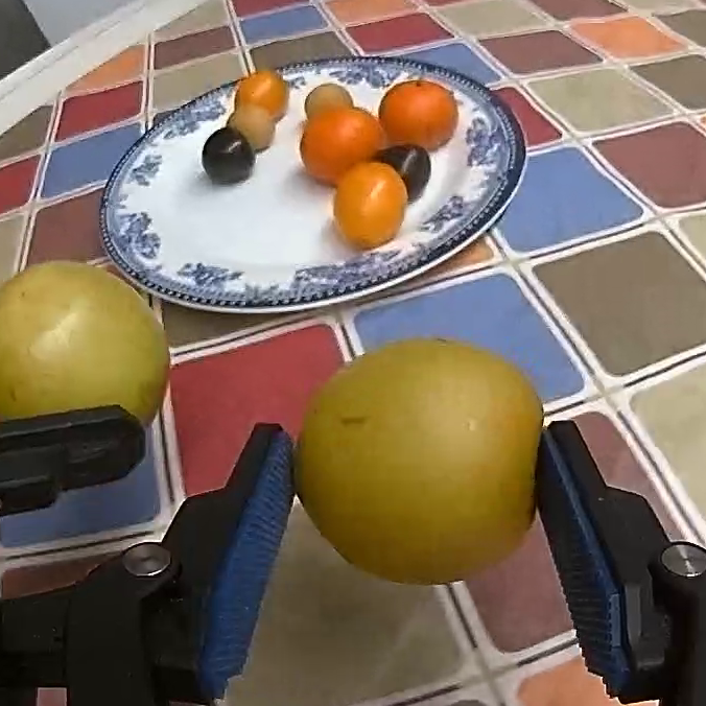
> is the golden-yellow fruit thinner than 70 mm across
Reply YES or NO.
YES
> how far away is the blue-and-white plate from the camera in this shot
246 mm
> Say the depth of the golden-yellow fruit.
101 mm
